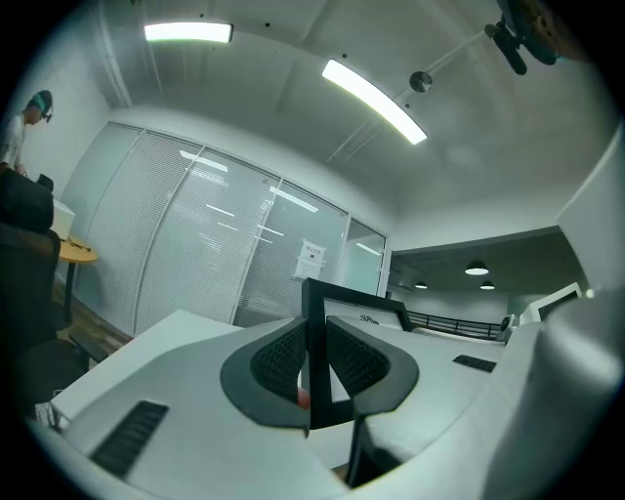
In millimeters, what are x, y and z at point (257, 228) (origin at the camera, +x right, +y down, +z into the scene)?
(-661, -241, 1660)

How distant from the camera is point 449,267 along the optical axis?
17.588ft

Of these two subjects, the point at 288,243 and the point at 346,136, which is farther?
the point at 346,136

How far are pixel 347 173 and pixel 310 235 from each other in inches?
53.64

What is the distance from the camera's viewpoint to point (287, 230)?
5.953ft

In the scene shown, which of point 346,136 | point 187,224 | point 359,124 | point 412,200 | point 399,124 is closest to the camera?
point 399,124

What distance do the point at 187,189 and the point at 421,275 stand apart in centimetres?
801.9

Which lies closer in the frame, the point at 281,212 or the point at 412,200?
the point at 281,212

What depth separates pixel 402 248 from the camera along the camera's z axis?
8.097ft

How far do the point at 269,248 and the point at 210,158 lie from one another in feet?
4.561

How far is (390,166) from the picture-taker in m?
2.541

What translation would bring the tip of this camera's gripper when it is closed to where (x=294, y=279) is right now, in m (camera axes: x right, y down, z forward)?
(-0.246, 0.334, 1.676)

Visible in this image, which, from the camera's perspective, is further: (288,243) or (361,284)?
(361,284)

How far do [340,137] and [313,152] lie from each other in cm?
62.6

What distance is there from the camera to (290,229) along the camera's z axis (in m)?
1.832

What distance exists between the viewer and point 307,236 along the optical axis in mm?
1922

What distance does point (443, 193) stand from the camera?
198.3 cm

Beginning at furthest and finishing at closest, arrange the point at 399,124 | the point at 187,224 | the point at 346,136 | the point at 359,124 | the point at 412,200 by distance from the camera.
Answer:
the point at 412,200 > the point at 346,136 > the point at 359,124 > the point at 187,224 > the point at 399,124

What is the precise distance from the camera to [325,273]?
78.10 inches

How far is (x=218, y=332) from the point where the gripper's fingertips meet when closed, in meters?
1.042

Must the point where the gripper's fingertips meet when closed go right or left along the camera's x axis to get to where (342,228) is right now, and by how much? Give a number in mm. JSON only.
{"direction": "right", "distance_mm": 423}

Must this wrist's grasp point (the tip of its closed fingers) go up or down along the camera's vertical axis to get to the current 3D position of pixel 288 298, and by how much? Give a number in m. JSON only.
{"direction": "down", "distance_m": 0.555}

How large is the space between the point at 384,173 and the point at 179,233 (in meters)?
3.574

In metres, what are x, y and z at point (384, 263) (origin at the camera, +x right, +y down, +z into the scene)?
(1.283, 0.268, 2.529)

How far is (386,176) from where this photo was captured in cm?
278.4

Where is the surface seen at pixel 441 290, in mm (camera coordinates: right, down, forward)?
(5928, 1951, 5432)

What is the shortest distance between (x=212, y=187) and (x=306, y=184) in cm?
122.6
